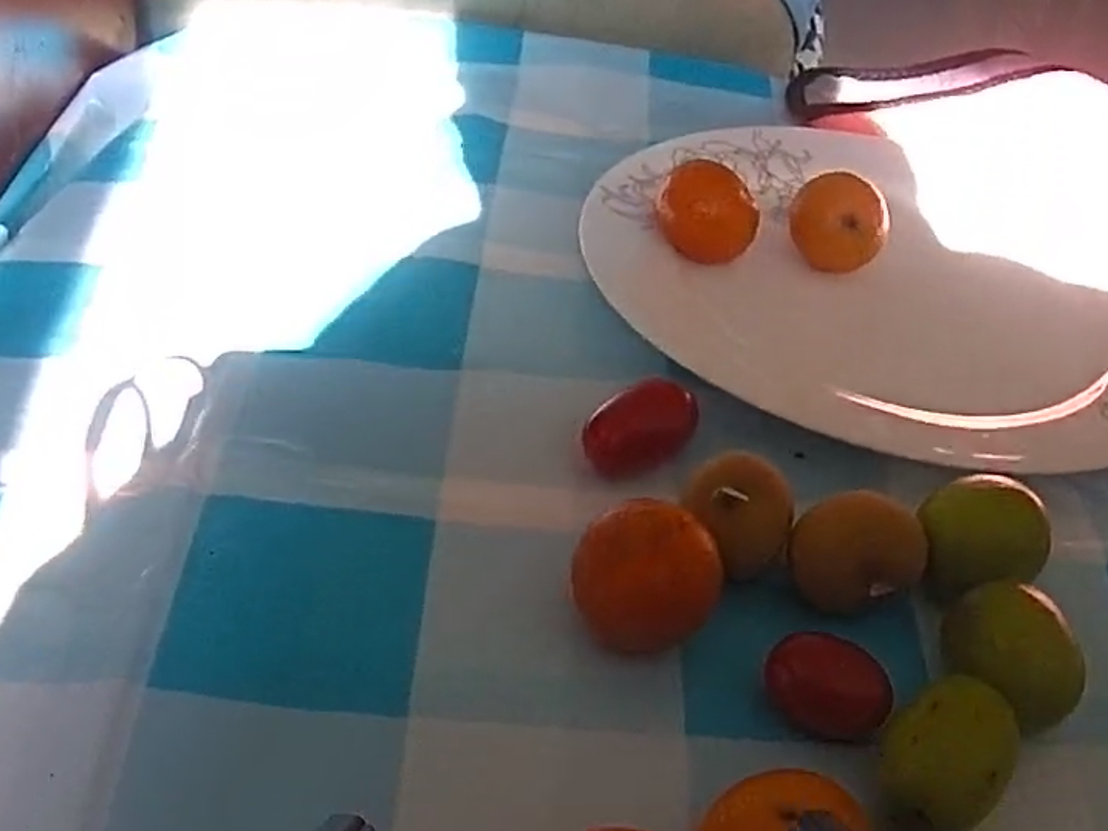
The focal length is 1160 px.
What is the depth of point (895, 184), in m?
0.403
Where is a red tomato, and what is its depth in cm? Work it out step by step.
Pixel: (650, 418)
Endpoints: (586, 458), (693, 398)
Size in pixels = √((693 - 586)² + (458 - 398)²) = 123 px
Physical size ≈ 3.1 cm
Distance = focal length · physical size / size in pixels = 1160 · 3.1 / 123 = 29.2 cm
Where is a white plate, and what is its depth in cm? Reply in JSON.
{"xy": [952, 355], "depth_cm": 32.9}
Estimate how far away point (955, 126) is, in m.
0.438
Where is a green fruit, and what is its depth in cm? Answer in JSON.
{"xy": [1003, 635], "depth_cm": 22.9}
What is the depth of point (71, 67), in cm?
41.1
